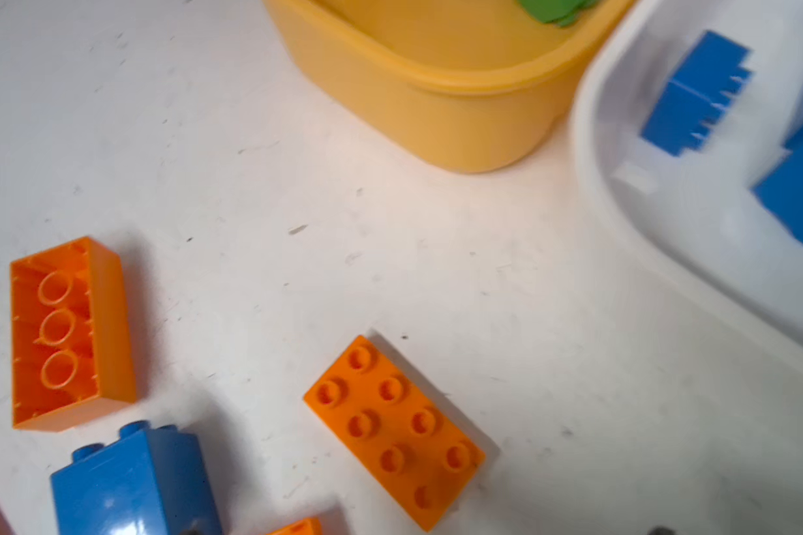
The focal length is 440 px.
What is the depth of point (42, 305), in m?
0.17
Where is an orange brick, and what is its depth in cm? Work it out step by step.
Pixel: (412, 448)
Edge pixels: (329, 368), (458, 495)
Size in the image = sqrt((458 - 329)^2 + (495 - 368)^2) = 181 px
Real size: about 6.3 cm
Depth = focal length * real size / size in the image = 440 * 6.3 / 181 = 15.3 cm
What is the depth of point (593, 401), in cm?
16.6
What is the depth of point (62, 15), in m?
0.25
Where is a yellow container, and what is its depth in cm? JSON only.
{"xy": [408, 30], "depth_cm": 22.6}
